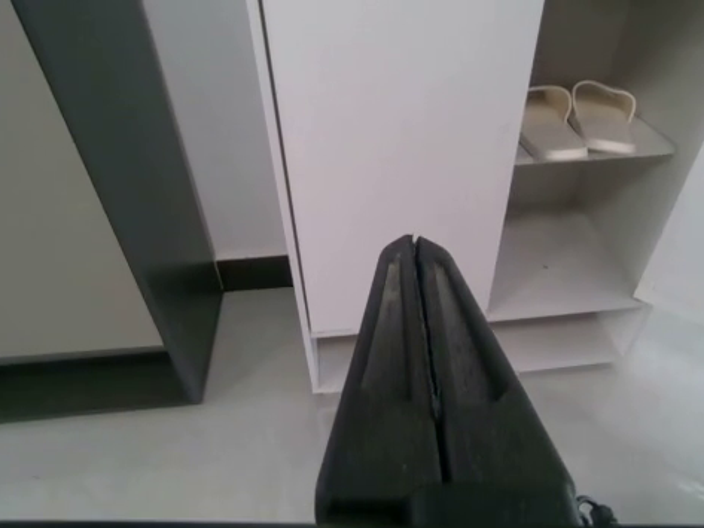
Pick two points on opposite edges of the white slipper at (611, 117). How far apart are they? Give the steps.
Real span ≈ 8.2 cm
Edges: (572, 117), (633, 117)
Apparent span = 633 - 572 = 61 px
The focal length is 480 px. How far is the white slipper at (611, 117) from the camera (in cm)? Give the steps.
Distance = focal length * real span / apparent span = 480 * 8.2 / 61 = 64.5 cm
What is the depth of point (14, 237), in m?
0.52
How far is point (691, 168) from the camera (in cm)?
56.4
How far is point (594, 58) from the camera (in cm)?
72.0
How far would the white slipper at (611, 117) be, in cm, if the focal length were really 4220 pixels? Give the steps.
Distance = focal length * real span / apparent span = 4220 * 8.2 / 61 = 567.3 cm
